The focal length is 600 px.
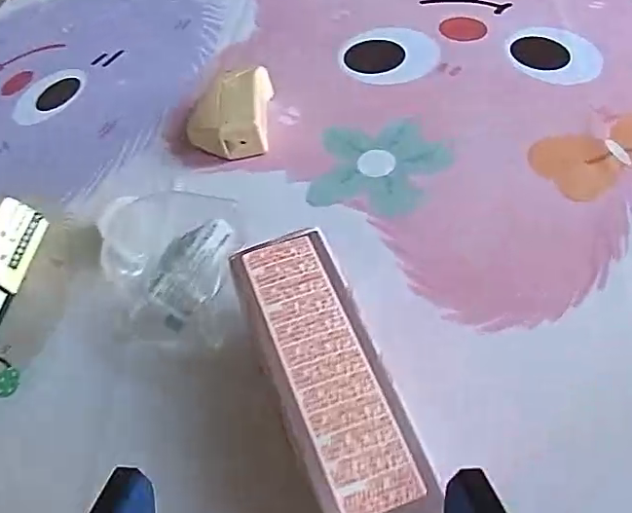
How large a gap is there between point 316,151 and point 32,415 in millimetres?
222

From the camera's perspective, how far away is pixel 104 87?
45.4 centimetres

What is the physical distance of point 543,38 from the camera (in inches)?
15.74

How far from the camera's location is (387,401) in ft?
0.66

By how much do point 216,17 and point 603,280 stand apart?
1.248ft

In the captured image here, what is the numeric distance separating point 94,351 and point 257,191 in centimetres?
13.0

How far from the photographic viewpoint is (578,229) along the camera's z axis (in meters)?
0.29

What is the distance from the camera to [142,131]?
15.94 inches

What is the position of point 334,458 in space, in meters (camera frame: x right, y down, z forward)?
(0.006, 0.066, 0.190)

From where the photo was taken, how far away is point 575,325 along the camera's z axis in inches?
10.30

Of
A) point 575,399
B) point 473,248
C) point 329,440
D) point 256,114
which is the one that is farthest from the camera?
point 256,114

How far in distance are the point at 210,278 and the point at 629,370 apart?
0.701 ft

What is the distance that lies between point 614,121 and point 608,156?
0.04m

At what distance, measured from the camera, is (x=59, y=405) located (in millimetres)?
285

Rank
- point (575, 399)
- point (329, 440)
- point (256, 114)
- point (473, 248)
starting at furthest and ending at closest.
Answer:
point (256, 114) > point (473, 248) > point (575, 399) > point (329, 440)

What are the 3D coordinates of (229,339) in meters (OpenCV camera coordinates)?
(-0.043, 0.040, 0.290)

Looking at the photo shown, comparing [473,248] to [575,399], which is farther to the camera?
[473,248]

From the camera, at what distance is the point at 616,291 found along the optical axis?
0.880 feet

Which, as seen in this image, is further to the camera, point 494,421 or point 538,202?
point 538,202

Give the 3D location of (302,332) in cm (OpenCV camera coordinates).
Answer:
(-0.5, 2.8, 22.1)

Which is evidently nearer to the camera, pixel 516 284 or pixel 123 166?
pixel 516 284

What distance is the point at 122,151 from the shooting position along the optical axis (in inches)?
15.60

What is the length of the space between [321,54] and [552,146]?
0.596 ft
